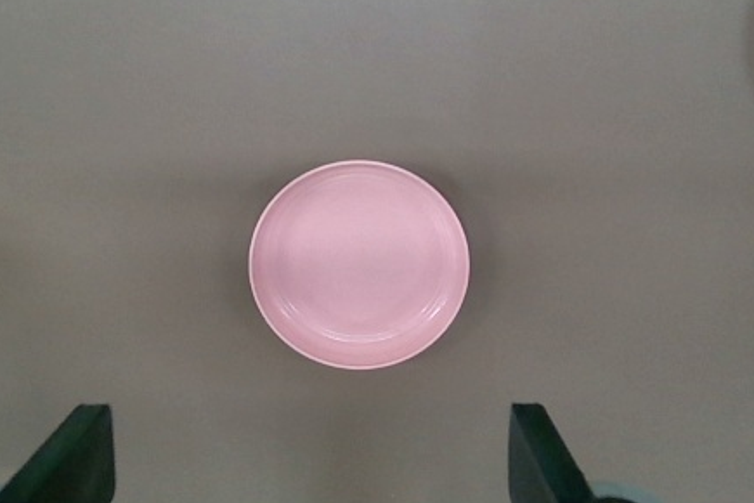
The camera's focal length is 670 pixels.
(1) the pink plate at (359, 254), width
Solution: 19.6 cm
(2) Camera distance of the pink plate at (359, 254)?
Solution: 62.2 cm
